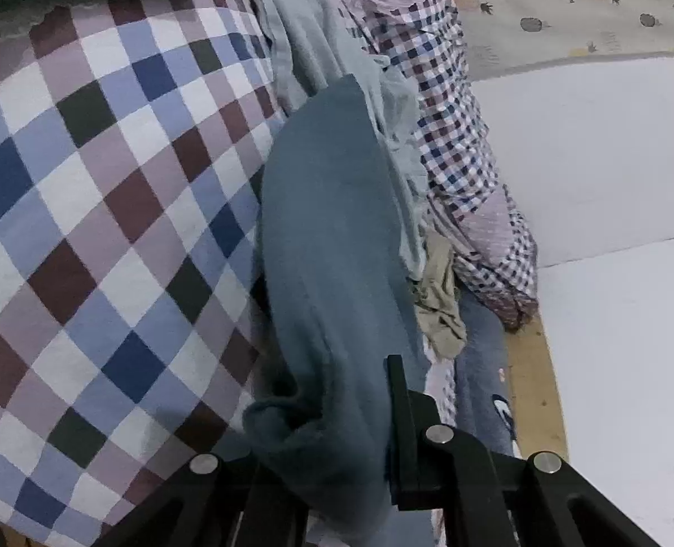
- Of the point at (497, 122) and the point at (199, 133), which lies nearer to the camera?
(A) the point at (497, 122)
(B) the point at (199, 133)
- (B)
- Which one is less deep in the scene, the point at (504, 234) or the point at (240, 437)?
(A) the point at (240, 437)
(B) the point at (504, 234)
- (A)
- From the camera, how far is the point at (473, 411)?
(A) 90.7 cm
(B) 42.6 cm
(C) 192.8 cm
- (A)
- Estimate how far from the lens the point at (577, 113) is.
(A) 198.5 cm
(B) 109.0 cm
(C) 361.6 cm
- (B)
- What distance is the point at (427, 254) from the camera at?
(A) 66.4 cm
(B) 97.2 cm
- (A)
